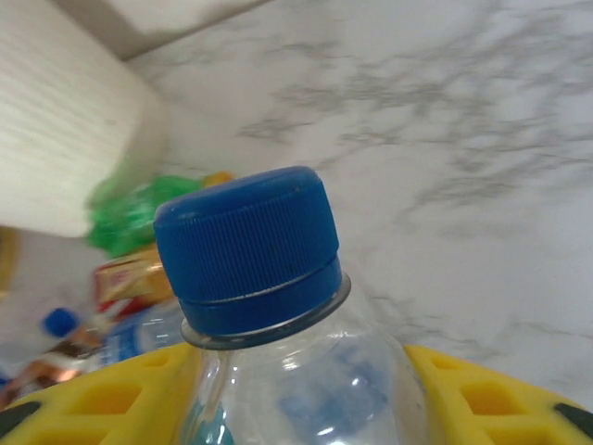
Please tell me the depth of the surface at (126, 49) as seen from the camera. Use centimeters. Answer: 51.5 cm.
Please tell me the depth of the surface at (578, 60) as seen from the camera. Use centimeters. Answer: 25.0 cm.
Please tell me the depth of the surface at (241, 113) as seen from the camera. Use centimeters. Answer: 38.7 cm.
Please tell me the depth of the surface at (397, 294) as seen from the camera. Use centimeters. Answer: 26.2 cm.
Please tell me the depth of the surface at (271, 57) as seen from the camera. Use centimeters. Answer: 39.0 cm.
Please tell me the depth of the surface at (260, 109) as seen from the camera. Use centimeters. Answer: 37.6 cm.
